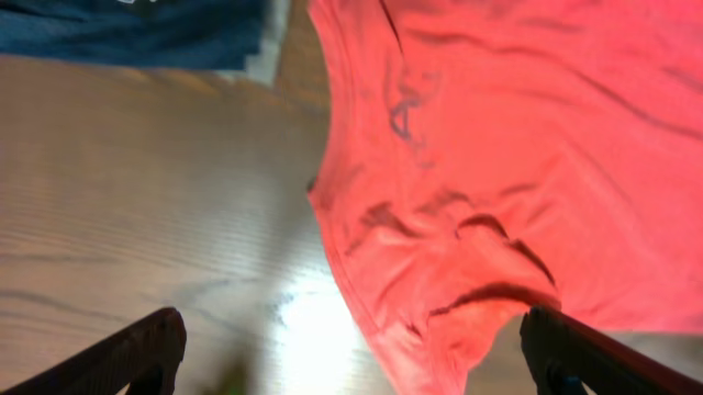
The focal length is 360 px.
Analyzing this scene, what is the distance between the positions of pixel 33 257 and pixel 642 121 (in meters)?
0.640

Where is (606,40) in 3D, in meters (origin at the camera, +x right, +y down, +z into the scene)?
(0.250, -0.157, 0.349)

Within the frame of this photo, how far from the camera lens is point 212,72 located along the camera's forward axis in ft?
1.066

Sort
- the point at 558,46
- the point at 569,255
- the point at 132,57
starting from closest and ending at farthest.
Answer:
1. the point at 132,57
2. the point at 558,46
3. the point at 569,255

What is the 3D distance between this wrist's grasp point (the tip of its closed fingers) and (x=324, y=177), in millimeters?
270

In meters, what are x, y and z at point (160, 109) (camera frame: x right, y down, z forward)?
(-0.179, -0.083, 0.329)

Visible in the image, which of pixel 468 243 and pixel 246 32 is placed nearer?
pixel 246 32

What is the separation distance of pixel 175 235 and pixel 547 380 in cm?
35.7

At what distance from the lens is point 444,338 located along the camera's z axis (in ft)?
1.364

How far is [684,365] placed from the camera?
18.15 inches

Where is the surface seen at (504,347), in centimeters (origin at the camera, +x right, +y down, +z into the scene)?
(18.3, 18.1, 43.0)

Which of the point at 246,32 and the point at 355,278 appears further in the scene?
the point at 355,278

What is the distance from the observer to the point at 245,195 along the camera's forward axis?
1.169 ft

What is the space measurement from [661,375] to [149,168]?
38.0 centimetres

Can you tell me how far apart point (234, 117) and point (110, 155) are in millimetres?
123

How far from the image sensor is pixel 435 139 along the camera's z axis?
358mm

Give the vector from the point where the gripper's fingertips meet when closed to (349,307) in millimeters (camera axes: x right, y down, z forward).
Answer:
(-3, 88, 302)

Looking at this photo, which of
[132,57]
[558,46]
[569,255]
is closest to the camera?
[132,57]

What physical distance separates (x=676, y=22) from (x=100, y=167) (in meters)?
0.579

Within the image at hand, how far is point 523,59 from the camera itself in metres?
0.346

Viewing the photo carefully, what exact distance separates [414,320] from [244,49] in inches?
13.00

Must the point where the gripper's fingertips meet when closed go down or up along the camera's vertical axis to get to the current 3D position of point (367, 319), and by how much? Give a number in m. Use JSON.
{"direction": "down", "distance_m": 0.104}

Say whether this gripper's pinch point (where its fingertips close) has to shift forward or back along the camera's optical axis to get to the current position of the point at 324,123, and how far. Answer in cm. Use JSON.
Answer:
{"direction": "forward", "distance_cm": 25.0}

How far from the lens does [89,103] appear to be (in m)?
0.322

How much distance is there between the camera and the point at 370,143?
35.3 cm

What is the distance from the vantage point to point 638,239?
408mm

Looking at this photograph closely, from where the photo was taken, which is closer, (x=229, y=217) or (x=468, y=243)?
(x=229, y=217)
